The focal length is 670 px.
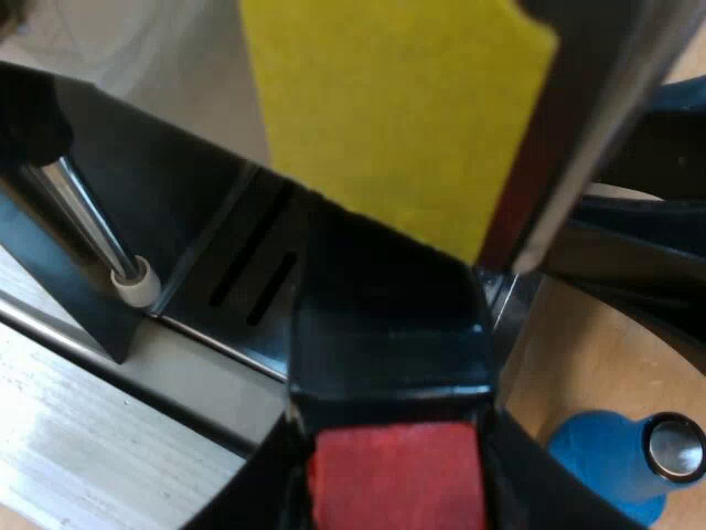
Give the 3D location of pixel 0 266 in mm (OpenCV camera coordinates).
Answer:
(-140, -6, 261)

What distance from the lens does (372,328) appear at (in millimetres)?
88

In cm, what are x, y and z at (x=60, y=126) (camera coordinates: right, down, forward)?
(-6.5, -3.4, 14.6)

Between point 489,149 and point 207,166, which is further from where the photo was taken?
point 207,166

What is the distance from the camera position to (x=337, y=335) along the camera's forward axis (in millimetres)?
88

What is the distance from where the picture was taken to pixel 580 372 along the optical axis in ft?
1.016

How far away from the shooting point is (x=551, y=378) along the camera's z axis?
308 mm

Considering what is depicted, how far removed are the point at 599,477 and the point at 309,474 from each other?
213 millimetres

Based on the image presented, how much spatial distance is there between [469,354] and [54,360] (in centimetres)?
21.0

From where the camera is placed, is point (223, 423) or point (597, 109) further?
point (223, 423)

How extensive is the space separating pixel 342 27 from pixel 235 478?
5.6 centimetres

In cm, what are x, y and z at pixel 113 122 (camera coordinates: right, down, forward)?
(-6.7, -4.3, 18.2)

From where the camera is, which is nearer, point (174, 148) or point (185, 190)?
point (174, 148)

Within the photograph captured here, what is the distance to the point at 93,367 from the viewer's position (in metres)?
0.252

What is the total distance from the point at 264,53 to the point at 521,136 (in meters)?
0.029

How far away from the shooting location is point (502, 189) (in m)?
0.075

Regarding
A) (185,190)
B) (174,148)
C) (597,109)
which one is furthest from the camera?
(185,190)

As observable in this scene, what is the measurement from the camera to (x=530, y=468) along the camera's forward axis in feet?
0.276

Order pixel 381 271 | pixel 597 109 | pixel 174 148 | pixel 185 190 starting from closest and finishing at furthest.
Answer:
pixel 597 109 < pixel 381 271 < pixel 174 148 < pixel 185 190

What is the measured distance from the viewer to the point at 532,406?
30.2cm

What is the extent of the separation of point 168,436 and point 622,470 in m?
0.165

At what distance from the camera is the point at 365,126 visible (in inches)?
2.94

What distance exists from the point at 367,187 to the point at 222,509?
0.138ft
